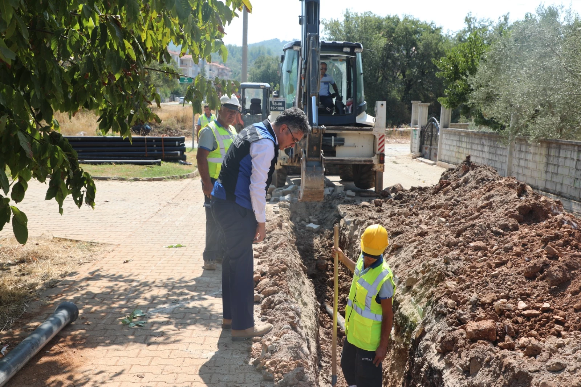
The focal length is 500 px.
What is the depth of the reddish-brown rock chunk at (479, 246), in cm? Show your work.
Opposite edges: (469, 244), (486, 246)
Actual span ≈ 18.8 cm
Span in the image = √((486 − 469)² + (246 − 244)²) = 17 px
Depth = focal length × actual span ÷ span in the image = 500 × 18.8 ÷ 17 = 552.9 cm
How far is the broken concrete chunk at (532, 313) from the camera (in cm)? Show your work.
Opposite edges: (521, 313), (541, 313)
Actual span ≈ 15.5 cm
Span in the image = 541 − 521 = 20 px
Depth = focal length × actual span ÷ span in the image = 500 × 15.5 ÷ 20 = 387.5 cm
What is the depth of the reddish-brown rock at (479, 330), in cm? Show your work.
Opposite edges: (465, 330), (495, 330)
Actual span ≈ 23.7 cm
Span in the image = 495 − 465 = 30 px
Depth = focal length × actual span ÷ span in the image = 500 × 23.7 ÷ 30 = 395.0 cm
